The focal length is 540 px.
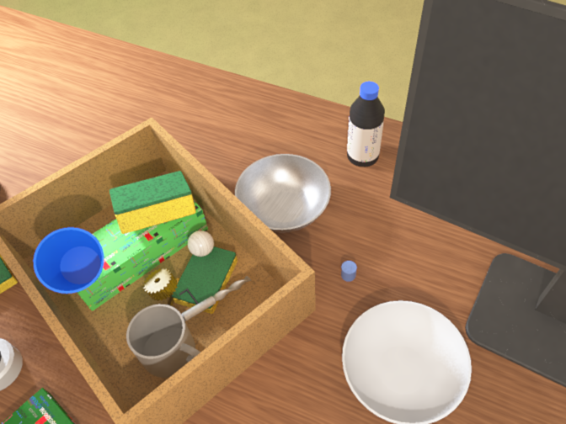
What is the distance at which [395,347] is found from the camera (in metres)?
0.777

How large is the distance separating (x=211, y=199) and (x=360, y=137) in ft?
0.896

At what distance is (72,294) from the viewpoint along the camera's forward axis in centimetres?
86.0

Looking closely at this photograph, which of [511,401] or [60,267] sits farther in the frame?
[60,267]

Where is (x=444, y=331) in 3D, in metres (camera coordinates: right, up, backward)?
(0.230, -0.170, -0.761)

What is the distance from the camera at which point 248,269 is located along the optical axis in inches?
34.16

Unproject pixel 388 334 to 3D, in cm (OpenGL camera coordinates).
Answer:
(15.5, -18.0, -78.5)

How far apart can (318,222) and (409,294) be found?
195mm

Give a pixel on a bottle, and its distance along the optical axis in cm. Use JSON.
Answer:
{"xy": [365, 126], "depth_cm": 89.7}

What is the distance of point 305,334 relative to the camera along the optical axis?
31.56 inches

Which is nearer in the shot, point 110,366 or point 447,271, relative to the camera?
point 110,366

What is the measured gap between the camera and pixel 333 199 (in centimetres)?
94.3

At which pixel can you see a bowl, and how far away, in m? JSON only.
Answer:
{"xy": [284, 191], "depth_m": 0.954}

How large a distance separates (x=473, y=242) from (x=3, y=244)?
2.333 feet

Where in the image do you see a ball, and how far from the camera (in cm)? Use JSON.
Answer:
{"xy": [200, 243], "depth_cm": 82.9}

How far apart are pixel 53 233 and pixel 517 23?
606mm

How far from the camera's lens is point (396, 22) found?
2221 millimetres

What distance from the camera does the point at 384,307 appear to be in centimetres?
77.5

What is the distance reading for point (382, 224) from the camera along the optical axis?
2.976ft

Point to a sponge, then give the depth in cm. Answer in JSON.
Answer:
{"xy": [152, 202], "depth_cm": 79.7}

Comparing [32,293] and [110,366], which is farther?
[110,366]
